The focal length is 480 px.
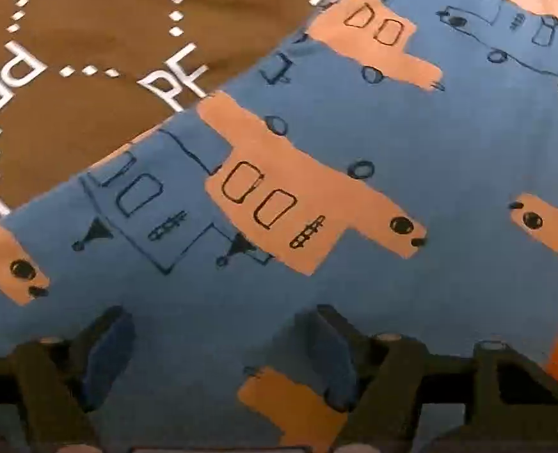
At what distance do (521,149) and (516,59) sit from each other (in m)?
0.051

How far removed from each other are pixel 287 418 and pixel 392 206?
0.088 meters

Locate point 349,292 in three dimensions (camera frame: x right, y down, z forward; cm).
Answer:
(2.5, 2.3, 16.7)

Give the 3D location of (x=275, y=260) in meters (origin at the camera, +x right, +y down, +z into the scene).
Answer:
(-0.001, 0.012, 0.171)

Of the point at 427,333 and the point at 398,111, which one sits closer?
the point at 427,333

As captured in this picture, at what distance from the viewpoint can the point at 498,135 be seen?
0.628 ft

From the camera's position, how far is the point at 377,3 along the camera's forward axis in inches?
8.66

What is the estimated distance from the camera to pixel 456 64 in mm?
206

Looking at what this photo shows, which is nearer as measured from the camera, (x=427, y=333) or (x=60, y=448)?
(x=60, y=448)

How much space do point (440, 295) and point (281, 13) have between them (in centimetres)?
15.0

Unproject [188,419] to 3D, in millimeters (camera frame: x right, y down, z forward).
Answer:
(-28, 63, 143)

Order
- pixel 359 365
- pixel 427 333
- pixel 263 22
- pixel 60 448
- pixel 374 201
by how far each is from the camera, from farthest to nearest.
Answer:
pixel 263 22, pixel 374 201, pixel 427 333, pixel 359 365, pixel 60 448

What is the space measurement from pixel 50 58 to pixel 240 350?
142mm

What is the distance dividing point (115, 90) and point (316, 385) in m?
0.138

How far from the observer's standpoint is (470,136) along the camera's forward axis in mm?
193

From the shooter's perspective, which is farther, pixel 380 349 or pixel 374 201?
pixel 374 201

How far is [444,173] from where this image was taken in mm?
187

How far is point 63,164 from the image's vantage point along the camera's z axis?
168mm

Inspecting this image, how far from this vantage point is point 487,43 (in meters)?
0.208

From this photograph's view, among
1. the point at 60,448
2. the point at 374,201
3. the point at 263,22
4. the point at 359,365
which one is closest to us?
the point at 60,448

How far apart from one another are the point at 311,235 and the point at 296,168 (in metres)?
0.028

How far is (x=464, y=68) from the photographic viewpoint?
205mm

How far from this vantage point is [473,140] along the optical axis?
192 mm
